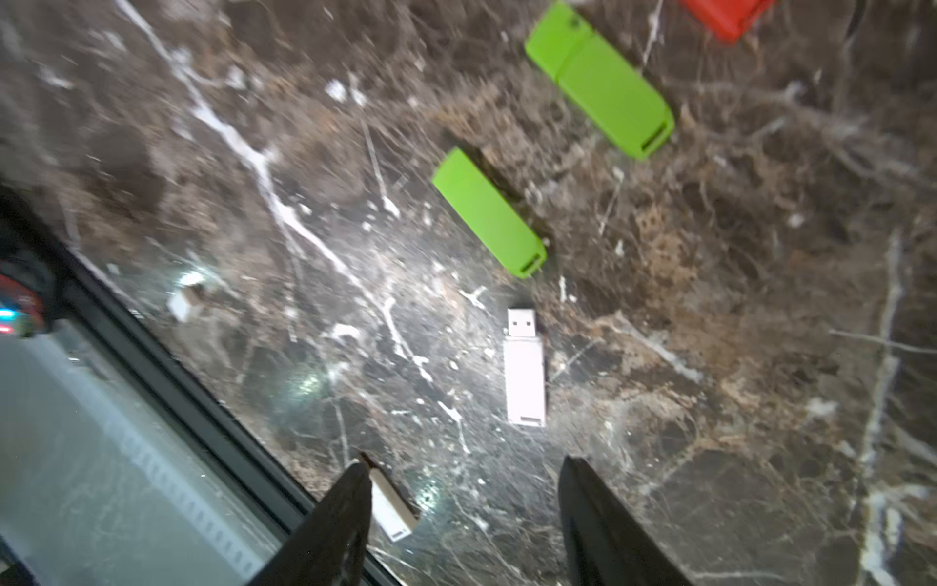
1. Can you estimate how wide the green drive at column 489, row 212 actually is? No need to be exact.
0.02 m
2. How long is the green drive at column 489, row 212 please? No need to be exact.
0.06 m
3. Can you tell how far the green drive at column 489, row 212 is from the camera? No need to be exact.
0.14 m
